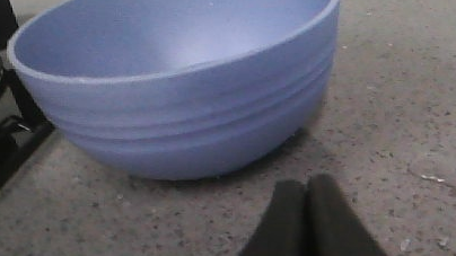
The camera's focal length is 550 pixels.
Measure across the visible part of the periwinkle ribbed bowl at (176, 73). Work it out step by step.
Physical span ≈ 12.3 cm
Edge pixels: (38, 103), (335, 43)
Span in pixels = √((335 - 38)² + (103 - 43)²) = 303 px
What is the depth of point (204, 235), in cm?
22.5
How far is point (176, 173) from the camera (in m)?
0.23
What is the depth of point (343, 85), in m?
0.33
